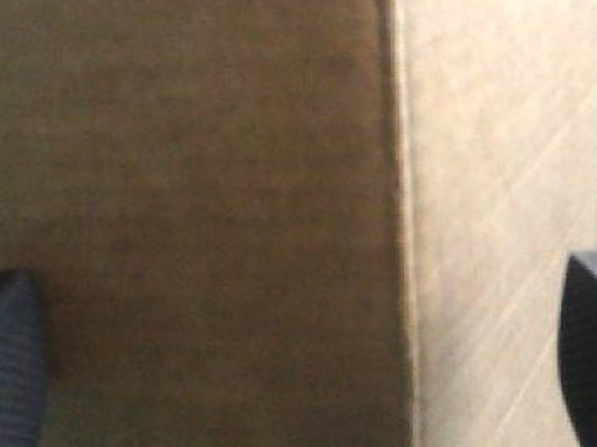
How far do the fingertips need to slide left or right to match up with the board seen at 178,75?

Left by 1.5 cm

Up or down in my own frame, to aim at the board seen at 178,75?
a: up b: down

a: up

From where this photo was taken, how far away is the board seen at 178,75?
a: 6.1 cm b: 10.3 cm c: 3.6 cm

b: 10.3 cm

